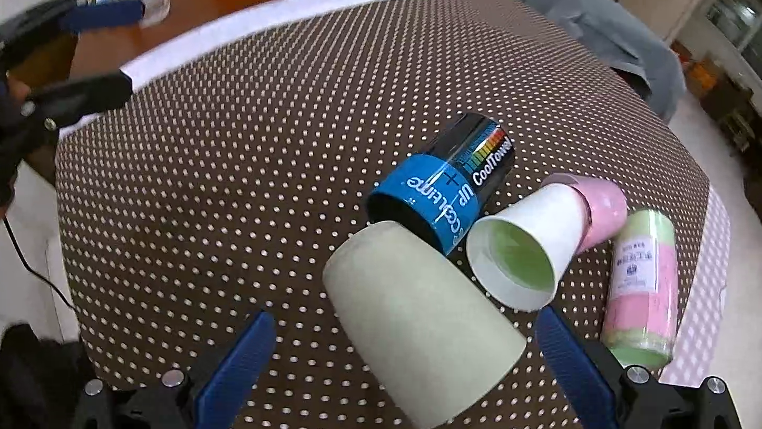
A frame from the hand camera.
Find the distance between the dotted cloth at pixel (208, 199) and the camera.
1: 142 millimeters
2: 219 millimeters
2: 219 millimeters
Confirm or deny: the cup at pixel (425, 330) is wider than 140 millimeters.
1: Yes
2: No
2: No
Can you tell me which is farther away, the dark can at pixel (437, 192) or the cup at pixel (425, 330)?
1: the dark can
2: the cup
1: the dark can
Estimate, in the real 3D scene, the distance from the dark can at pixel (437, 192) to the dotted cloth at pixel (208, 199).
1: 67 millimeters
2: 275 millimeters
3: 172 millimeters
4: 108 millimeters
3: 172 millimeters
